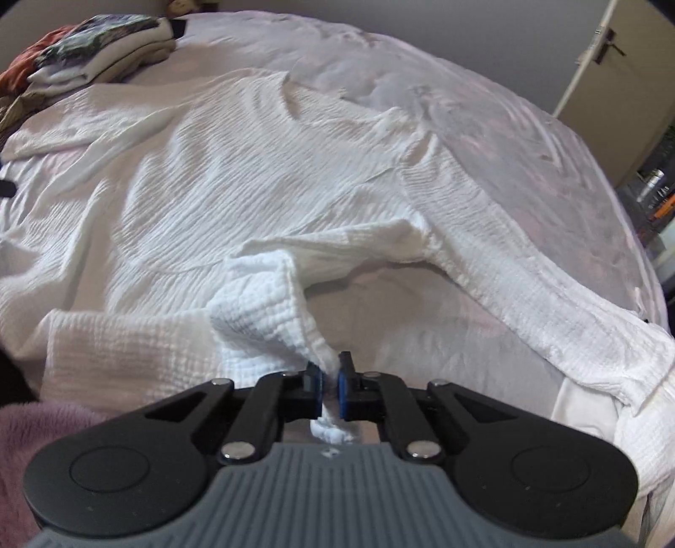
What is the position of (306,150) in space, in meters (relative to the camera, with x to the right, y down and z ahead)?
(-0.031, -0.166, 0.369)

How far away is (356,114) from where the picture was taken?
0.442 m

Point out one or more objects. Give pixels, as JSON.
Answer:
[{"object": "door", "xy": [611, 71]}, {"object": "hem", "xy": [274, 312]}]

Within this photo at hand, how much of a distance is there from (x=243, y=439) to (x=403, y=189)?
13.87 inches

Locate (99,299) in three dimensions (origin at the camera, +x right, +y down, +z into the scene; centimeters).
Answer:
(-20.3, 1.4, 22.2)

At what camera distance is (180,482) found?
44 mm

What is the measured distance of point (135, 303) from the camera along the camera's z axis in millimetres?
227

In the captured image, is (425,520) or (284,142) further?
(284,142)

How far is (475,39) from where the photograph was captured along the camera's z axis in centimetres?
118.8

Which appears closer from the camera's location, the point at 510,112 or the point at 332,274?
the point at 332,274

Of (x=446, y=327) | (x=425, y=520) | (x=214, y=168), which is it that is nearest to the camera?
(x=425, y=520)

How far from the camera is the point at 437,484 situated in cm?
4.5

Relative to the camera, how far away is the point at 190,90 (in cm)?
42.1

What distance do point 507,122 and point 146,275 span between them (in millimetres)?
784

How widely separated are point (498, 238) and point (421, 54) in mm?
829

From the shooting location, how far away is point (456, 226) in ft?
1.141

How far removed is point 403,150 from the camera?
0.404 metres
